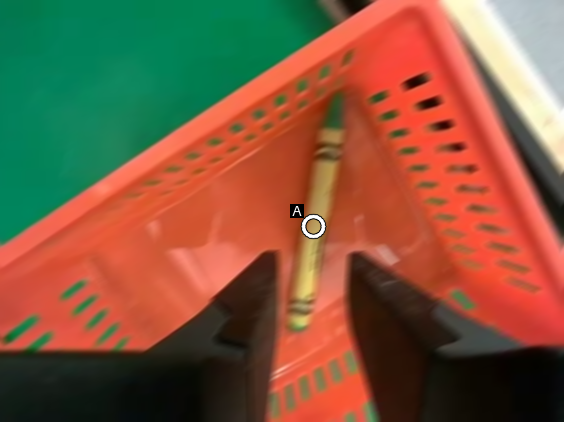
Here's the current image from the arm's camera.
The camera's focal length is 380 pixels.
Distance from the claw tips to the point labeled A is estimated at 37 mm.
